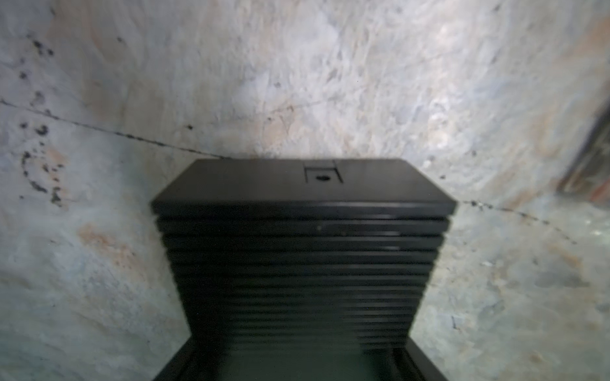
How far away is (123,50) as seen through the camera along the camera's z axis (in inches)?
2.53

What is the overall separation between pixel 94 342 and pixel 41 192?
0.091 metres

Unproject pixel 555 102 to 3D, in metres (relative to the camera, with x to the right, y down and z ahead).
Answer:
(0.069, -0.023, 0.065)

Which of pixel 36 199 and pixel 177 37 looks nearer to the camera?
pixel 177 37

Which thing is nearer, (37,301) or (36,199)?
(36,199)

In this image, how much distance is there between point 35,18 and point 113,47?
22 mm

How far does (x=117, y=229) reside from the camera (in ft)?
0.291

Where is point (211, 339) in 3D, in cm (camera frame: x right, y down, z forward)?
(-2.9, 4.2, 6.5)

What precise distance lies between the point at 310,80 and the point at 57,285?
15.0 centimetres

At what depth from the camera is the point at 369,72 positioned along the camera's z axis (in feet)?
0.209

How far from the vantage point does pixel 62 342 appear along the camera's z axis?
0.122 m

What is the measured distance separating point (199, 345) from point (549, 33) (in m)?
0.124

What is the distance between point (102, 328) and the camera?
0.114 meters

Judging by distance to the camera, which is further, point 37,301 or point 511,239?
point 37,301

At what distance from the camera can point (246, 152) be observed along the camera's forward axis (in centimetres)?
7.4

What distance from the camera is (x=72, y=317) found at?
11.2 cm

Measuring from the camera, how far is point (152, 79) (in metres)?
0.067
